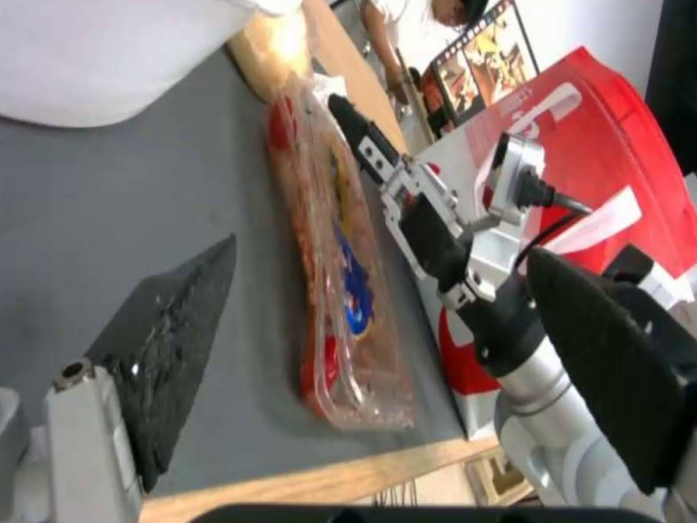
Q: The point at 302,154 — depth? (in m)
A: approximately 0.268 meters
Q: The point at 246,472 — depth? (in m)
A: approximately 0.179 meters
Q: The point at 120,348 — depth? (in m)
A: approximately 0.079 meters
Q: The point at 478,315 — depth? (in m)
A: approximately 0.287 meters
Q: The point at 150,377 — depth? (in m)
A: approximately 0.080 meters
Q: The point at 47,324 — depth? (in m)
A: approximately 0.131 meters
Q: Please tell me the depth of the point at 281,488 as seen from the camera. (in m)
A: approximately 0.193 meters
